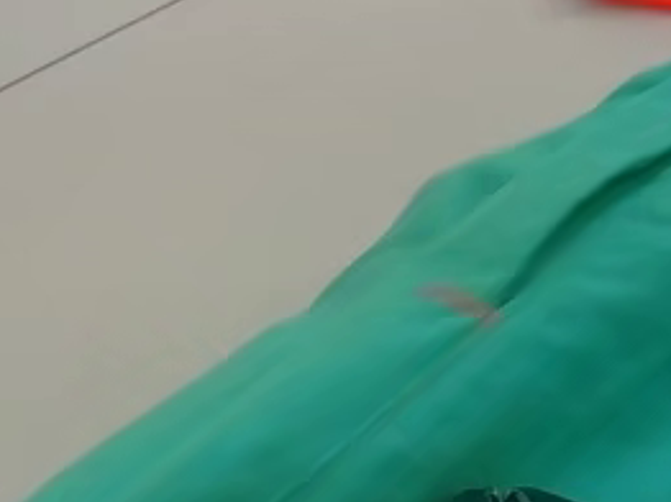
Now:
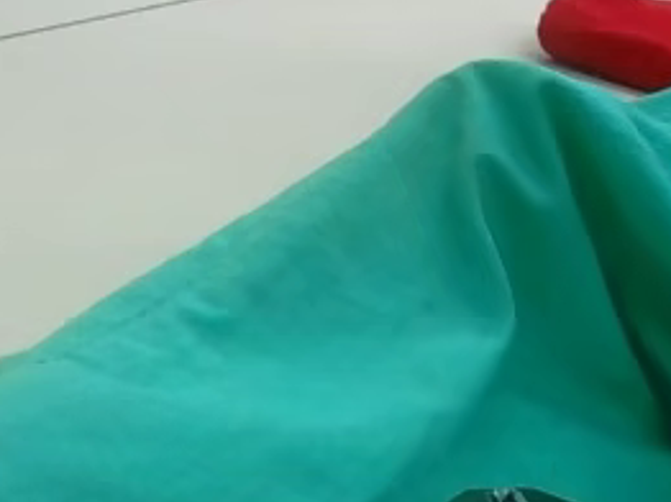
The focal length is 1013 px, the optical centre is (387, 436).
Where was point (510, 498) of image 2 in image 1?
on the gripper
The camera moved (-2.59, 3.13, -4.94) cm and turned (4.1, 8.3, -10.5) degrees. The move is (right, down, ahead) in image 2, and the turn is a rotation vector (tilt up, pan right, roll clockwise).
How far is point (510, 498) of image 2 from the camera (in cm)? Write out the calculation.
Match in image 1: it moves with the camera, so can't triangulate
Depth: about 9.0 cm
